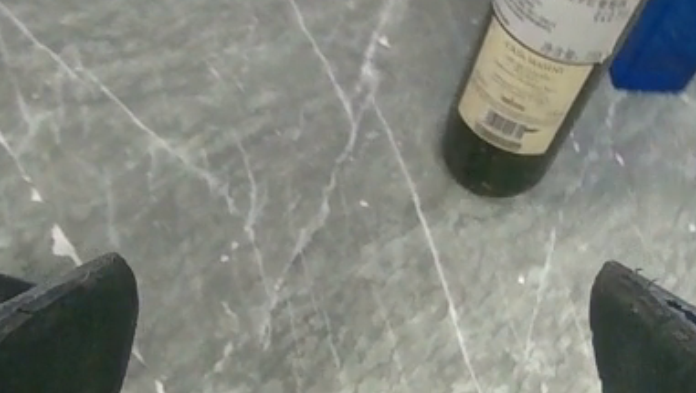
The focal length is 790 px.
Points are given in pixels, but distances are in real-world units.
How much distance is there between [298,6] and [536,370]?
31.0 cm

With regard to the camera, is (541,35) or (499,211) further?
(499,211)

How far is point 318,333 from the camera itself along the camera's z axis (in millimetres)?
450

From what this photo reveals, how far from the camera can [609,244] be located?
0.506m

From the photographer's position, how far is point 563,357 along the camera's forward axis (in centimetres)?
45.9

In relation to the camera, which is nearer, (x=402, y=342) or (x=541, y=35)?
(x=541, y=35)

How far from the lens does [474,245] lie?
49.3 cm

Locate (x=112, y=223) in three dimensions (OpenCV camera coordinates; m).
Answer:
(-0.137, 0.016, 0.471)

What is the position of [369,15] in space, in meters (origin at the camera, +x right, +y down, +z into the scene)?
(0.017, -0.135, 0.589)

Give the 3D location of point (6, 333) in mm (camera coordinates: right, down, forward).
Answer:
(-43, 17, 103)

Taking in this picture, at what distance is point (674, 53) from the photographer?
548 millimetres

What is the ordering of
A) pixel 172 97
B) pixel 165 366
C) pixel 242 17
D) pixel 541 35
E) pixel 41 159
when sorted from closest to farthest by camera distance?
pixel 541 35, pixel 165 366, pixel 41 159, pixel 172 97, pixel 242 17

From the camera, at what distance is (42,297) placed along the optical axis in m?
0.118

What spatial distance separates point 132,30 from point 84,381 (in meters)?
0.465

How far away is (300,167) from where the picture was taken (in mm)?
509

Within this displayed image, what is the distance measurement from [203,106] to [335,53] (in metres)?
0.104

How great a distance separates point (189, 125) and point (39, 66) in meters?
0.108

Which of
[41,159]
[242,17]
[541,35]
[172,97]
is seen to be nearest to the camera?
[541,35]

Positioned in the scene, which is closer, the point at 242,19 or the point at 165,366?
the point at 165,366

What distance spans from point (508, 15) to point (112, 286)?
0.312 m

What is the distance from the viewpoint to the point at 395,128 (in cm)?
53.5

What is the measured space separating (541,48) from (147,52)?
0.278 meters

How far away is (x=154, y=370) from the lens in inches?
16.82
